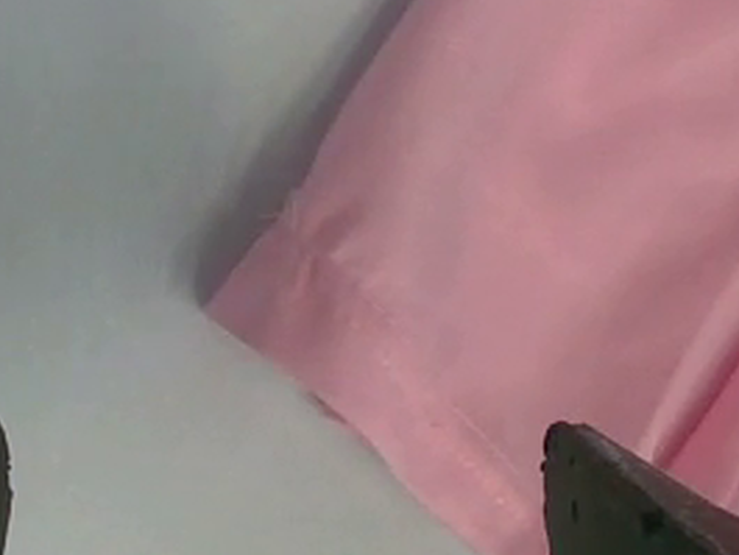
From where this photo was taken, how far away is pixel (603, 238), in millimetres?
239 millimetres

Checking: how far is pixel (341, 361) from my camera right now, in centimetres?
20.9 centimetres

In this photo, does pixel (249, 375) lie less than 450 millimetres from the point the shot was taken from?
yes

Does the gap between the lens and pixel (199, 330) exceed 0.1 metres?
yes

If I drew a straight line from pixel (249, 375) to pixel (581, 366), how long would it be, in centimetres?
8.4 centimetres

